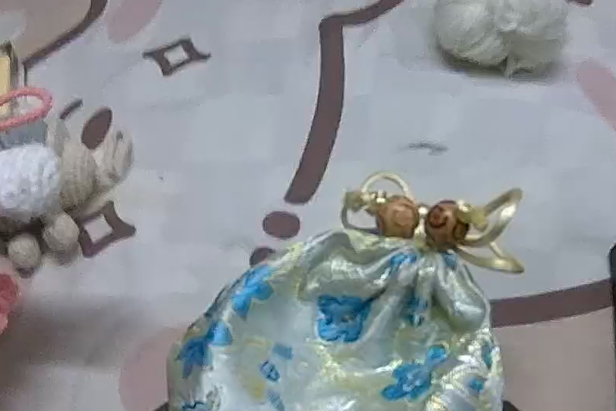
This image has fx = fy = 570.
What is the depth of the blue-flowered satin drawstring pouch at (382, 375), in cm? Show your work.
Actual size: about 7.3 cm
Edge pixels: (175, 351), (504, 390)
Size in the image = sqrt((504 - 175)^2 + (390 - 351)^2) = 331 px
Depth = focal length * actual size / size in the image = 570 * 7.3 / 331 = 12.6 cm
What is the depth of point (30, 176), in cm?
14.2
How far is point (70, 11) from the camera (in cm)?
29.5
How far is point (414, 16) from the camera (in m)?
0.273
